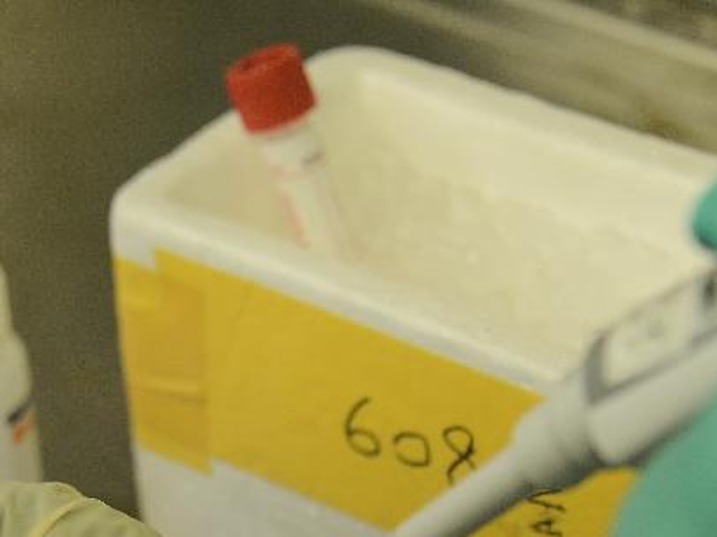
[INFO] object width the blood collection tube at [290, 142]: 1.5 cm
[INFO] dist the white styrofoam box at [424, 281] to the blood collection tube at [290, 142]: 7.2 cm
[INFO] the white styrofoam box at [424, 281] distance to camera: 75.1 cm
